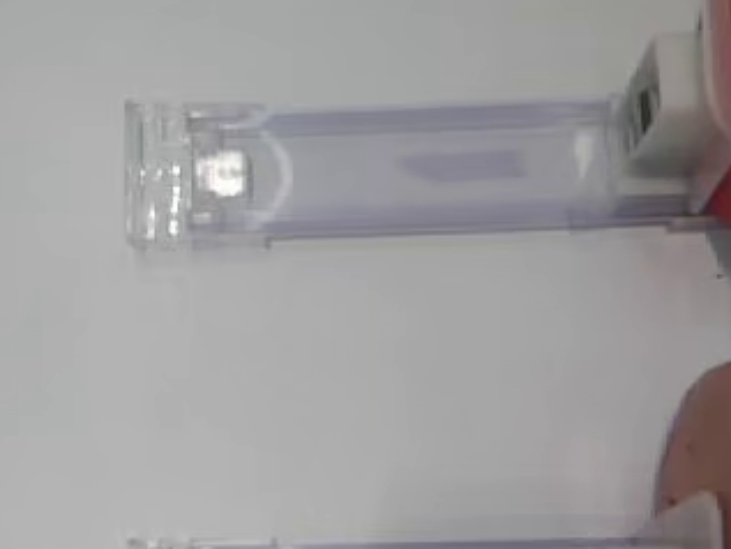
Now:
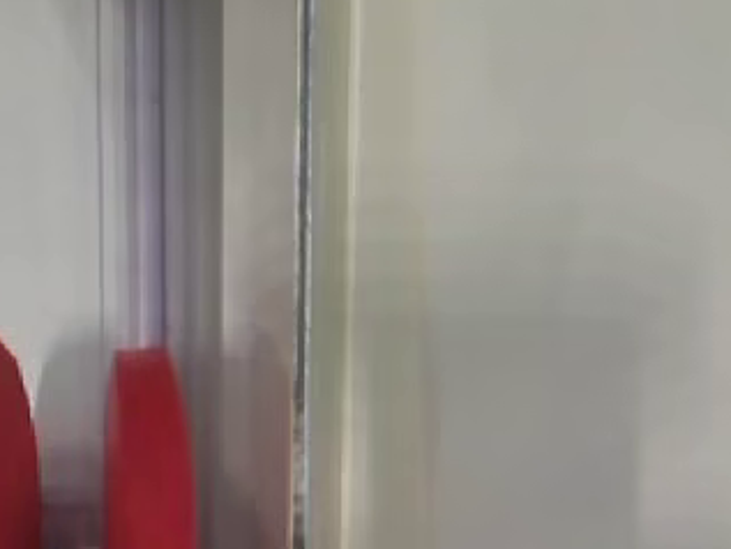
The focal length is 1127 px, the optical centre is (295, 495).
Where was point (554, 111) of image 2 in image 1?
out of view
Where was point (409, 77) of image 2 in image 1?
out of view
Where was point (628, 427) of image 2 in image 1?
out of view
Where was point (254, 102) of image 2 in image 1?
out of view
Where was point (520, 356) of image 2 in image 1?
out of view
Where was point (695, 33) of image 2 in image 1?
out of view
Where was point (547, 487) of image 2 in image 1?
out of view
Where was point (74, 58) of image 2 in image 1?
out of view
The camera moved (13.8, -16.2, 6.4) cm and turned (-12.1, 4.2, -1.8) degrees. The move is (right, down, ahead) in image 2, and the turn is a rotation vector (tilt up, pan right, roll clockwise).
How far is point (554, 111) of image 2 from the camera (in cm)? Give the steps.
Match in image 1: out of view, so can't triangulate
Estimated depth ≈ 20.8 cm
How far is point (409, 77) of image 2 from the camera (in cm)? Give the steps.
Match in image 1: out of view, so can't triangulate
Estimated depth ≈ 20.7 cm
